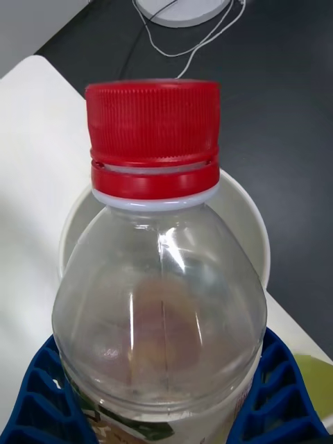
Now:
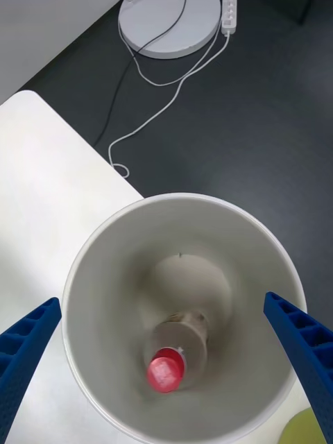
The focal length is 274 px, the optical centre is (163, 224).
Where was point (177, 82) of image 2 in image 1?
[189, 52]
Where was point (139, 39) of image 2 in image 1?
[151, 6]
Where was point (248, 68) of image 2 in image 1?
[263, 38]
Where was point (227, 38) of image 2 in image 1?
[243, 5]
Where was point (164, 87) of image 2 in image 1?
[176, 58]
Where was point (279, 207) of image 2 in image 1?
[285, 183]
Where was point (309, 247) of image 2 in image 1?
[312, 223]
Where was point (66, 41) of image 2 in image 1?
[78, 7]
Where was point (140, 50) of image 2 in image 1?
[152, 18]
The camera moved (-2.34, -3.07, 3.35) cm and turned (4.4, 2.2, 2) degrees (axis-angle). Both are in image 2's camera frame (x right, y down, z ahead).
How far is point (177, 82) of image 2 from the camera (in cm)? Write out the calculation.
Same point in image 1: (189, 52)
Lens distortion: small
With the camera's turn undone = (189, 52) rotated by (-4.4, -2.2, -2) degrees = (172, 80)
Shift in x = 172 - 177 = -5 px, too small to triangulate
Depth by eye ≈ 147.1 cm
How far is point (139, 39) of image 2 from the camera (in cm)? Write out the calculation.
Same point in image 1: (151, 6)
Lens distortion: too large to triangulate
Depth by eye ≈ 151.8 cm
